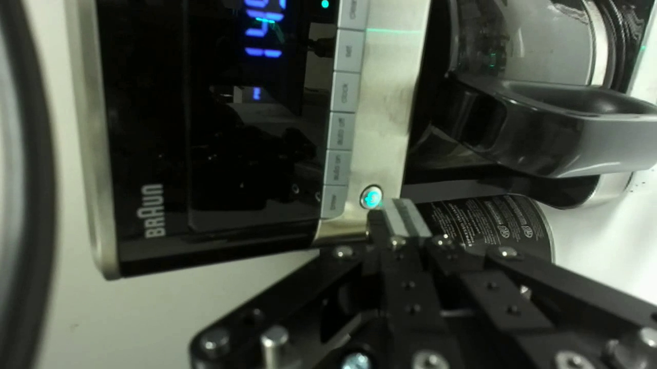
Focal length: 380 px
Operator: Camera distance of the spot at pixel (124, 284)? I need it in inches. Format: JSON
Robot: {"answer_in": 15.0}
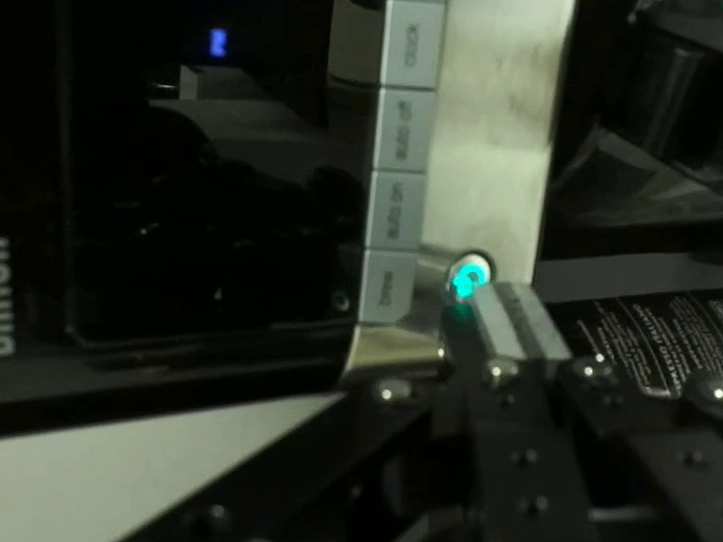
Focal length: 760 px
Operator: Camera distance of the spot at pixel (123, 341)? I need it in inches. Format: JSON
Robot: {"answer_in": 5.6}
